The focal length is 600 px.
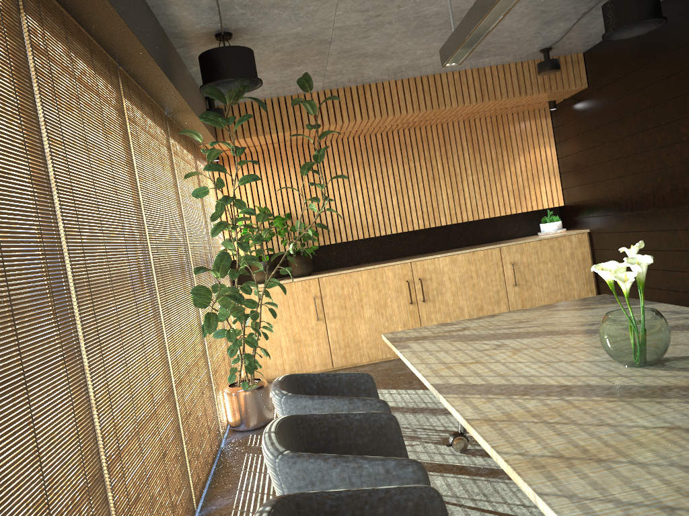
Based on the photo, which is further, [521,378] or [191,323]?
[191,323]

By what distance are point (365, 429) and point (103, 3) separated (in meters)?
2.49

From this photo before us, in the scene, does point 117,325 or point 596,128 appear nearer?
point 117,325

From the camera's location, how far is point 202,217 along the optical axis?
21.5ft

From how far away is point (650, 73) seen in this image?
6.20 metres

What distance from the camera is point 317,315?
25.5ft

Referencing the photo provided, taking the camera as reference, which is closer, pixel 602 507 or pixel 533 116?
pixel 602 507

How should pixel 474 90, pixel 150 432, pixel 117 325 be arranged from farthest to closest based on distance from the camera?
pixel 474 90 → pixel 150 432 → pixel 117 325

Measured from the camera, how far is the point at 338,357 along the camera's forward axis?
25.6 feet

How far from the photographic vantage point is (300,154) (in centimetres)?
832

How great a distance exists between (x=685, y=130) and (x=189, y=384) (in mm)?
5177

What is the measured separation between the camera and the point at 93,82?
3.32 m

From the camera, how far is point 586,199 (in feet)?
26.2

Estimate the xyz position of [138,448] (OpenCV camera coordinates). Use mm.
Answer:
(-1050, 975, 3049)

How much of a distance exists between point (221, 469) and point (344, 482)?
292 cm

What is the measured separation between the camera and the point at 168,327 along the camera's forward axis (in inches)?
163

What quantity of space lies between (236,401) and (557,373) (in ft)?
12.1

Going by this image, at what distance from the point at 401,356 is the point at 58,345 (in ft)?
6.80

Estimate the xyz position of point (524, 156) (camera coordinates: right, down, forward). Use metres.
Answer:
(2.60, -1.46, 8.61)

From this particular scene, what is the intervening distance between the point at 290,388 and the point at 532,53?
5.37 meters

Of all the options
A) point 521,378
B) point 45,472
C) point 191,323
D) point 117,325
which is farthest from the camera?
point 191,323

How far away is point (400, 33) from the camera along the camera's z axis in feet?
18.3

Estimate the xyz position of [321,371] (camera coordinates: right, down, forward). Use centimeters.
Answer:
(-30, 150, 783)
